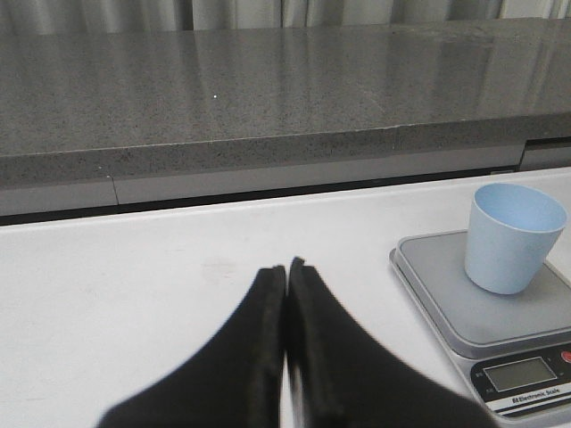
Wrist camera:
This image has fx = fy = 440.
Operator: I want the one farther from the camera, pixel (235, 112) or pixel (150, 35). Format: JSON
Robot: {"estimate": "pixel (150, 35)"}
Operator: How much distance separates the camera from pixel (299, 231) (inches)? No need to be exact. Format: JSON
Robot: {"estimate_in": 22}
Operator: pixel (442, 102) or pixel (320, 234) nearer to camera
Format: JSON
Robot: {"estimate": "pixel (320, 234)"}
Operator: I want to know how far pixel (235, 112) is from pixel (320, 234). I need it in inches. No need to be exact. Format: JSON
Robot: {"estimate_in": 8}
